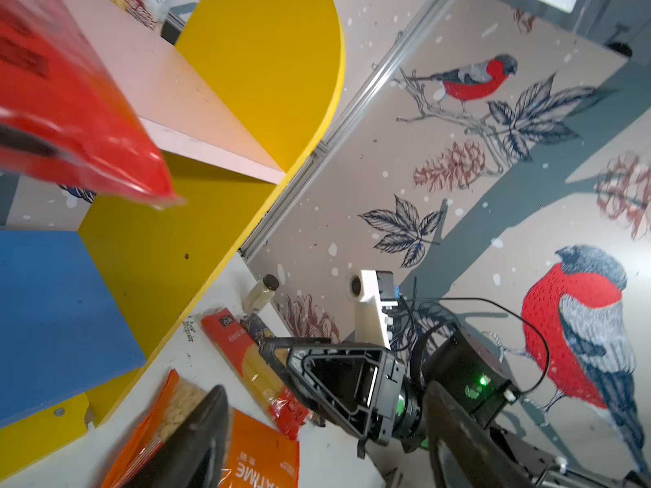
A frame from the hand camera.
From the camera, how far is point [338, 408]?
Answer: 0.213 metres.
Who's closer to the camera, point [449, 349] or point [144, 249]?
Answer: Point [449, 349].
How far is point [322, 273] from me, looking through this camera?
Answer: 0.832 metres.
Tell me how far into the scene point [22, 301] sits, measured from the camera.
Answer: 0.275 metres.
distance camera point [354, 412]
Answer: 0.210 metres.
